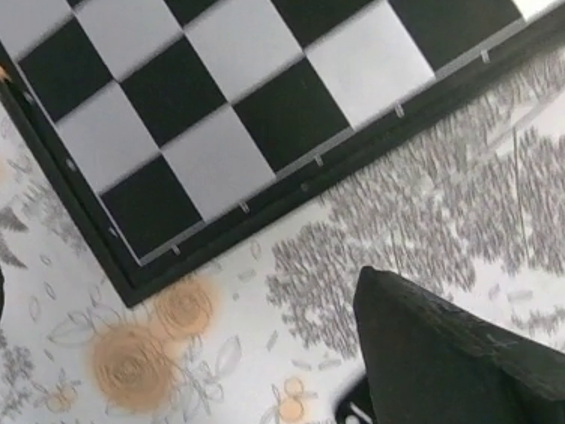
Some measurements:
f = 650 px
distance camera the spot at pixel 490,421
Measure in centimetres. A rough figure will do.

The camera sees the spot at pixel 490,421 at a depth of 9 centimetres.

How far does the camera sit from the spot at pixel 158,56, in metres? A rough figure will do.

From the lens, the spot at pixel 158,56 is about 0.26 metres away.

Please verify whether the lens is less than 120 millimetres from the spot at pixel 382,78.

no

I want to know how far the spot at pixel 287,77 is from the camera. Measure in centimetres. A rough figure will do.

The distance from the camera to the spot at pixel 287,77 is 26 centimetres.

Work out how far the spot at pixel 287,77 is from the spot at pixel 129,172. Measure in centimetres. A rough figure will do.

The spot at pixel 129,172 lies at a distance from the spot at pixel 287,77 of about 8 centimetres.

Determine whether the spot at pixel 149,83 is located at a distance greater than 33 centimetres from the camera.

no

